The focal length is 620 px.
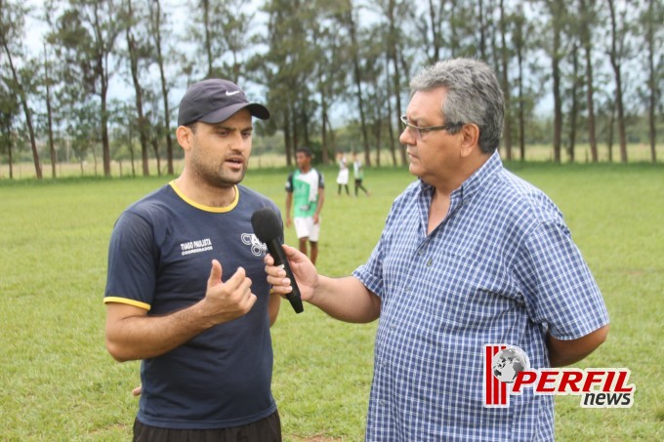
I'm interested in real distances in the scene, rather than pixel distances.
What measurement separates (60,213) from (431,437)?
20.4 meters

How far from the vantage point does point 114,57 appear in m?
49.5

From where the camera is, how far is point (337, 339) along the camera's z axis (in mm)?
6836

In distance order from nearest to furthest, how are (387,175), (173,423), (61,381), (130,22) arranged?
(173,423)
(61,381)
(387,175)
(130,22)

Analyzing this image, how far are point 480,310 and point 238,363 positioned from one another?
3.49 ft

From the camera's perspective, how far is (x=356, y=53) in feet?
168

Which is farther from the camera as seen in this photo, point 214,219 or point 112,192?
point 112,192

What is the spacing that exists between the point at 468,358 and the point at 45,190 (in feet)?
112

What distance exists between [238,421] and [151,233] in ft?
2.96

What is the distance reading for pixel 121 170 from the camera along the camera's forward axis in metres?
46.5

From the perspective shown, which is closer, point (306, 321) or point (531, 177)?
point (306, 321)

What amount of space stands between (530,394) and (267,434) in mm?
1171

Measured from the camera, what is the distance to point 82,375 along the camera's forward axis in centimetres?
589

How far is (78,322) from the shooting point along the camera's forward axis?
764 centimetres

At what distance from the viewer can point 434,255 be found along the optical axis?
2455 mm

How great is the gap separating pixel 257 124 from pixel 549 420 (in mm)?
49026

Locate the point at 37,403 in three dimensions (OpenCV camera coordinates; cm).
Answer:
(-250, 155, 529)

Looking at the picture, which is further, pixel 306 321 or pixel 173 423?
pixel 306 321

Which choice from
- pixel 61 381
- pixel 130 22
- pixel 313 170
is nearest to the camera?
pixel 61 381

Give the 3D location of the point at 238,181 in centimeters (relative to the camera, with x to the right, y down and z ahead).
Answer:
(-41, -17, 273)

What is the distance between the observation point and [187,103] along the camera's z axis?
2.70 m

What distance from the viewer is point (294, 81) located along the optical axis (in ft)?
169

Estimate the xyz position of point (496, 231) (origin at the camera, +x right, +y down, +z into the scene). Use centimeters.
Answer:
(61, 4, 231)
